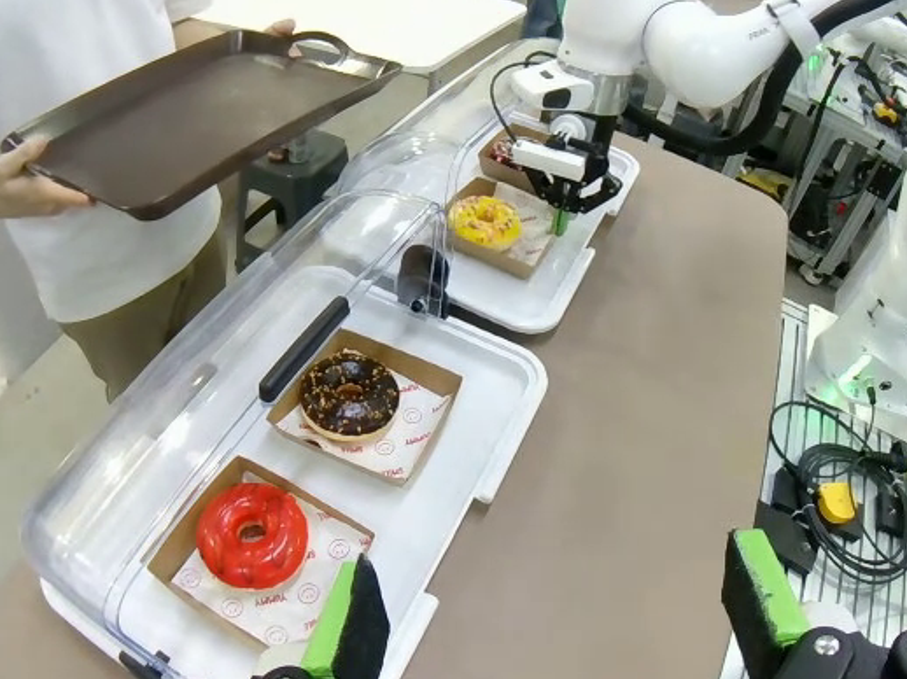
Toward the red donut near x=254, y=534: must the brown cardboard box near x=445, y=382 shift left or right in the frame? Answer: Left
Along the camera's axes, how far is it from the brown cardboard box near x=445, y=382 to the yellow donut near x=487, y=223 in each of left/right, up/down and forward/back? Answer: 1.5 inches to the right, 7.6 inches up, 6.0 inches forward
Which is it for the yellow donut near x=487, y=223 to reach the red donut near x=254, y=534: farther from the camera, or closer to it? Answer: Closer
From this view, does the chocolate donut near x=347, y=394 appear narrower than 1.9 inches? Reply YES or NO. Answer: NO
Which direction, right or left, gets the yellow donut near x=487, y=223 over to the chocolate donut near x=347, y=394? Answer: Left
